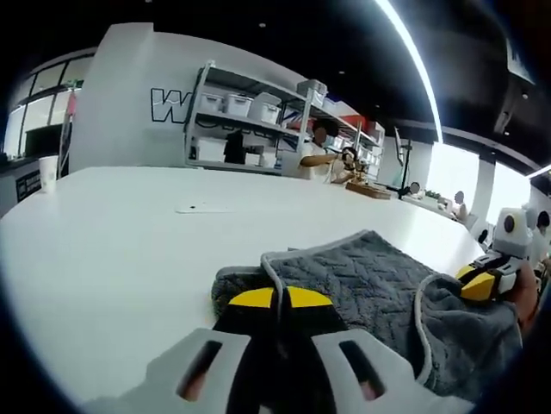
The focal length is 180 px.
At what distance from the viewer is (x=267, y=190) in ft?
1.993

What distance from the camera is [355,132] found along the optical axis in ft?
10.936

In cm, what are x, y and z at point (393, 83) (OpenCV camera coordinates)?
(215.6, -231.4, 231.5)

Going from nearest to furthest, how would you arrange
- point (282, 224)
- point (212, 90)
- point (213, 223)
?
point (213, 223)
point (282, 224)
point (212, 90)

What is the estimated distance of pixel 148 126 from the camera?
1743mm

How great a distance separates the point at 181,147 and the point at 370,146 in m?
4.451

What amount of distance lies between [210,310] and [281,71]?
3.466 m

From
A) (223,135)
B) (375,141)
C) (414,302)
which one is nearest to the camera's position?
(414,302)

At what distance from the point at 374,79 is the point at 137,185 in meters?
3.785

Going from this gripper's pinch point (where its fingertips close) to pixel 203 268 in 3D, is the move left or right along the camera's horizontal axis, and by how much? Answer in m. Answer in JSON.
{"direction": "left", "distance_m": 0.068}

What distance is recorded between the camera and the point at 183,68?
1.694 metres

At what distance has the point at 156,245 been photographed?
164mm

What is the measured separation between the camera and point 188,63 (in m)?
1.691

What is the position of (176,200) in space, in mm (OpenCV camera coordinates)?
(-203, -12, 321)

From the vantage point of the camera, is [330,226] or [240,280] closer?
[240,280]

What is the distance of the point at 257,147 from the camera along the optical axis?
267.9 cm

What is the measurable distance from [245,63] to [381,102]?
3117mm

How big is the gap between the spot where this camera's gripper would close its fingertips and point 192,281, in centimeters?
7.2

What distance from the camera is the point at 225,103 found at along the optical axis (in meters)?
1.837

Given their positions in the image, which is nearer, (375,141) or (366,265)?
(366,265)

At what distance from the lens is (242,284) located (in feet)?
0.387

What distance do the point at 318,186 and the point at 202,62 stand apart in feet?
8.087

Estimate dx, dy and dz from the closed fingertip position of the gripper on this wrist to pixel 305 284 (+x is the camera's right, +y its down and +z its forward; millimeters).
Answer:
(24, 11, 9)

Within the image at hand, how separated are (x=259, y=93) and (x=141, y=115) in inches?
67.40

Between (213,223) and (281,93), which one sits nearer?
(213,223)

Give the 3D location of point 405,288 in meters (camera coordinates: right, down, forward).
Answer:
(0.126, 0.081, 0.133)

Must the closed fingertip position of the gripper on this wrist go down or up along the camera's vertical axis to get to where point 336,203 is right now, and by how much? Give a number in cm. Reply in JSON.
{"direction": "up", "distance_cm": 5.9}
